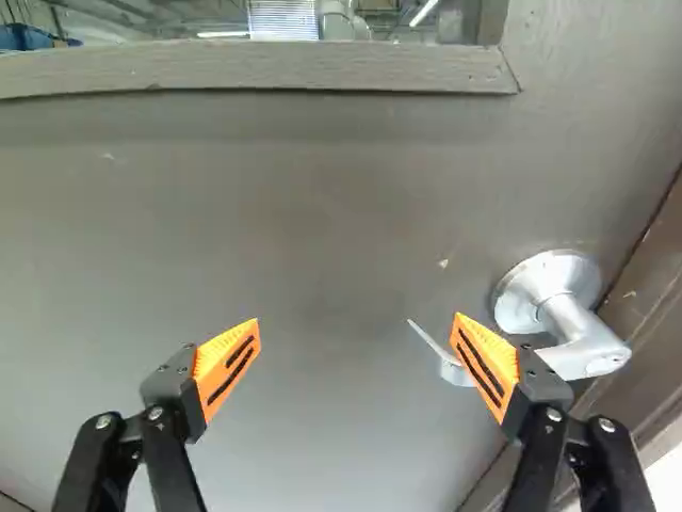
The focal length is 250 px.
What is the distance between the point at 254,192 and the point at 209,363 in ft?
0.351

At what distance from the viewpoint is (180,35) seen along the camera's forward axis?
0.432 ft

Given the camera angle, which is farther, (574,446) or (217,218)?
(217,218)

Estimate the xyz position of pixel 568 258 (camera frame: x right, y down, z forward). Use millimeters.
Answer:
(169, -6, 194)

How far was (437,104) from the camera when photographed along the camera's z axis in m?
0.147

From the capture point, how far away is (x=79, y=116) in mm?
144

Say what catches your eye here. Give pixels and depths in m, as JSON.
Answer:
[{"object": "lever handle", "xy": [581, 352], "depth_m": 0.158}]

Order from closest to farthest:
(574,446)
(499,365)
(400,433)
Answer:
(574,446) → (499,365) → (400,433)

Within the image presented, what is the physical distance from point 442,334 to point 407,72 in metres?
0.207

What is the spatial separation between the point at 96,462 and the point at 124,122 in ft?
0.562

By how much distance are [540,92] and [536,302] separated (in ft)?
0.487

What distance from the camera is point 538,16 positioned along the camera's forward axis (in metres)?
0.123

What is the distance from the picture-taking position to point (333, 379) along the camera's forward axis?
0.269 m

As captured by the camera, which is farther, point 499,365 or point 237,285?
point 237,285

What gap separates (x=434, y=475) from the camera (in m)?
0.400

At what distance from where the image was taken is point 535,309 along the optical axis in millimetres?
205

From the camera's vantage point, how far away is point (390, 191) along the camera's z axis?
172 mm

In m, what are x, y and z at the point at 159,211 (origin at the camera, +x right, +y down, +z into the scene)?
(-0.131, -0.038, 0.174)
